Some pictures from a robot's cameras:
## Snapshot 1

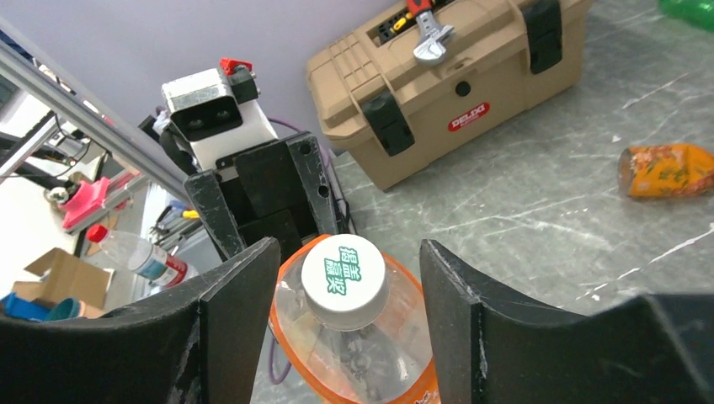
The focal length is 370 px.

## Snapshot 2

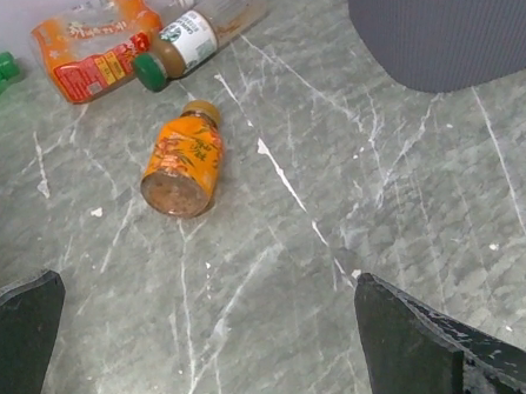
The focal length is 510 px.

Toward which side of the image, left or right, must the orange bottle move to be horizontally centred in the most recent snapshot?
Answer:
right
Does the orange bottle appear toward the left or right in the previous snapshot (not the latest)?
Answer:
right
